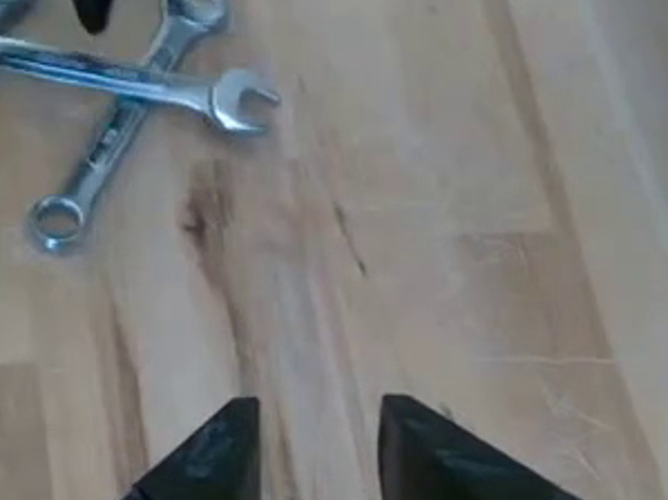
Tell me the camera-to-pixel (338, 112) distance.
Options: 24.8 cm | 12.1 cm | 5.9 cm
24.8 cm
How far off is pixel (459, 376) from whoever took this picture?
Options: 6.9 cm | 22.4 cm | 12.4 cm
22.4 cm
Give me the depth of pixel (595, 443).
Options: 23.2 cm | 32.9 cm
23.2 cm
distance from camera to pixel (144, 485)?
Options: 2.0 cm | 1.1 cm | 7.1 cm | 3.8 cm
7.1 cm
